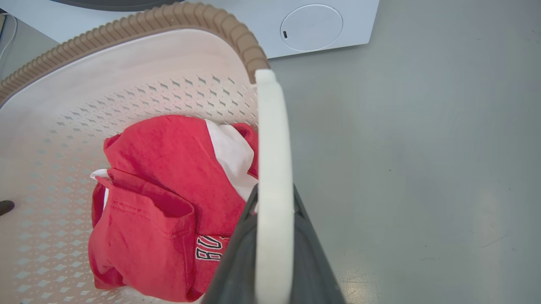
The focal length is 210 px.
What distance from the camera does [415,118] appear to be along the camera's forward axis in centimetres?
35.9

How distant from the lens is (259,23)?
34.3 centimetres
